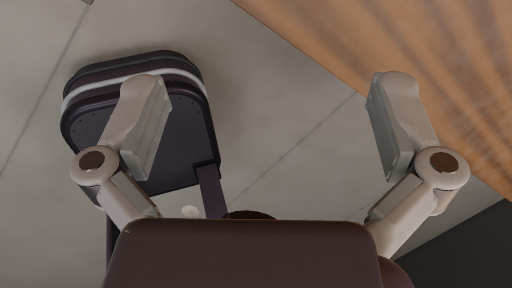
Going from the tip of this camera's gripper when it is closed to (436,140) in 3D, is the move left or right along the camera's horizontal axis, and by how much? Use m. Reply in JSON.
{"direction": "right", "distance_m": 0.045}

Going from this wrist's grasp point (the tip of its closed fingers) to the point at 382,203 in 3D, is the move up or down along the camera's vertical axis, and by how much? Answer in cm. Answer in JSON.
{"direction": "down", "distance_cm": 3.3}

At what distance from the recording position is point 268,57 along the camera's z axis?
1.400 m

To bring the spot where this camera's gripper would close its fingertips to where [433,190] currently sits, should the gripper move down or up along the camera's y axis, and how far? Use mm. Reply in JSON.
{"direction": "down", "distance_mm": 31}

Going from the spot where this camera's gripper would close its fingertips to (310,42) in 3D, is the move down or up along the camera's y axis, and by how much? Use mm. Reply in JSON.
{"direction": "up", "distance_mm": 93}

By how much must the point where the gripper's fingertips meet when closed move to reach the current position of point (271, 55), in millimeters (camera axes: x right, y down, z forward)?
(60, -346, 1278)

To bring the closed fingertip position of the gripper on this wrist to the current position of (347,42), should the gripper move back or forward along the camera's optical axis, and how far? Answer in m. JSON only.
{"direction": "forward", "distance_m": 0.272}

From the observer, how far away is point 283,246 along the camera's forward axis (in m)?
0.039

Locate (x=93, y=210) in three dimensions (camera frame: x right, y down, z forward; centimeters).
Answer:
(-88.3, 36.1, 183.8)

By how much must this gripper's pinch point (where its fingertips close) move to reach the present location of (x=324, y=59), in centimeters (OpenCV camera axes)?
(7.7, -8.1, 28.1)

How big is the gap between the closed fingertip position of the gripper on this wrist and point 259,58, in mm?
1315

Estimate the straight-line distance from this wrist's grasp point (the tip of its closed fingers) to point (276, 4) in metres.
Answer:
0.243

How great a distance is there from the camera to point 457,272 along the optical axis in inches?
148.88

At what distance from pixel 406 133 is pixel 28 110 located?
4.889 feet

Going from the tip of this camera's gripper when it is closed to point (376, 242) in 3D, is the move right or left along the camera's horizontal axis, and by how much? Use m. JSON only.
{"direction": "right", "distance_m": 0.024}

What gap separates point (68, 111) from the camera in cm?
102.5

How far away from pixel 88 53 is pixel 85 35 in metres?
0.069

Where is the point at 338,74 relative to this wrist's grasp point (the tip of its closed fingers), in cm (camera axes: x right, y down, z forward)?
(10.0, -6.8, 30.6)

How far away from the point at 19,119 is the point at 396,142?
1.530 meters

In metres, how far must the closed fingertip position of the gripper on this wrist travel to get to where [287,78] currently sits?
1.430
